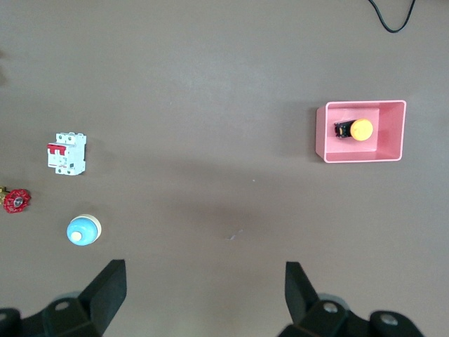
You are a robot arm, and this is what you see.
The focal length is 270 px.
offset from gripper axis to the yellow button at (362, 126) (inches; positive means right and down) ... +9.9, -3.9
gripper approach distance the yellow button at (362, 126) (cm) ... 32.0
